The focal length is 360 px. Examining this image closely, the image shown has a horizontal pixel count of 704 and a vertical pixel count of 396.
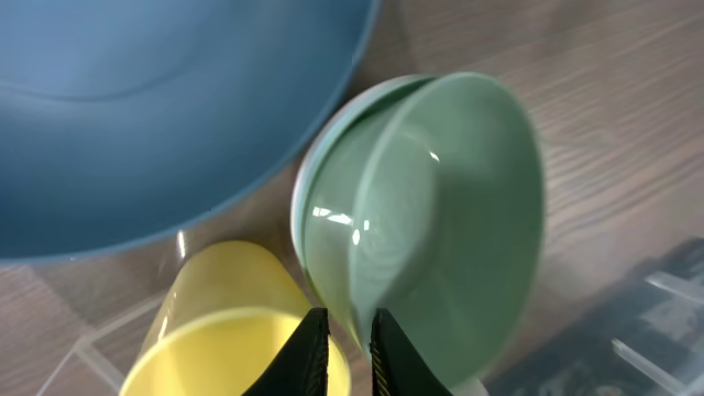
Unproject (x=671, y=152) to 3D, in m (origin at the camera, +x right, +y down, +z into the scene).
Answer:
(0.268, -0.040, 0.297)

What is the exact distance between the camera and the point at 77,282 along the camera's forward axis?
0.579ft

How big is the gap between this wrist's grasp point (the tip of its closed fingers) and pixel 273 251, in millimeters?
118

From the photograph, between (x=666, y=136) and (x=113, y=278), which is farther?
(x=666, y=136)

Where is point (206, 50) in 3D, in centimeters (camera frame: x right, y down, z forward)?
(-6.8, -6.9, 16.5)

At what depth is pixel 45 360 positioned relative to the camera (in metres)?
0.18

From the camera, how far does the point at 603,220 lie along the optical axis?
29.5 cm

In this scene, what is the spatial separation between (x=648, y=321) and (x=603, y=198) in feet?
0.44

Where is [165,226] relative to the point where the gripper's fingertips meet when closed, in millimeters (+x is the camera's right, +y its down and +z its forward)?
(-60, -25, 21)

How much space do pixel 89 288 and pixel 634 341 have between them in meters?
0.41

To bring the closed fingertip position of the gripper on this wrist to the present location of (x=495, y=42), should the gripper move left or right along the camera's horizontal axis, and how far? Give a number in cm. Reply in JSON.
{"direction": "right", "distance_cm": 8.7}

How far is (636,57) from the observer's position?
25.4 cm

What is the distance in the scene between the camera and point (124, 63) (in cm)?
15.7

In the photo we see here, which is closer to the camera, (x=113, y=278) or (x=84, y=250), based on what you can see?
(x=84, y=250)

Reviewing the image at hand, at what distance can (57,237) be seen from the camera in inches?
4.46

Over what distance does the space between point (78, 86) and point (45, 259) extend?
8.7 cm

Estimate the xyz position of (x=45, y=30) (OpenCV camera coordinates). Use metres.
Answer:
(-0.125, -0.069, 0.144)

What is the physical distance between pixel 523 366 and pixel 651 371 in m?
0.10

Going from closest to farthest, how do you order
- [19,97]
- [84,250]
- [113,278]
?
[84,250], [19,97], [113,278]

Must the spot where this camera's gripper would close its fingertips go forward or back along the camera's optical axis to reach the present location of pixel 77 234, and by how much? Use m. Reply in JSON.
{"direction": "forward", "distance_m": 0.020}

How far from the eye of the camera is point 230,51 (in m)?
0.17

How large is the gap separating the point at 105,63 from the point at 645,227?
16.24 inches

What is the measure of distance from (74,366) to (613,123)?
1.253ft

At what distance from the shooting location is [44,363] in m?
0.18

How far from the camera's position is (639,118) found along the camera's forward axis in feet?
0.90

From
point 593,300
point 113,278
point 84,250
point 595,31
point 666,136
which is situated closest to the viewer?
point 84,250

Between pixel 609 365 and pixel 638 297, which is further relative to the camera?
pixel 638 297
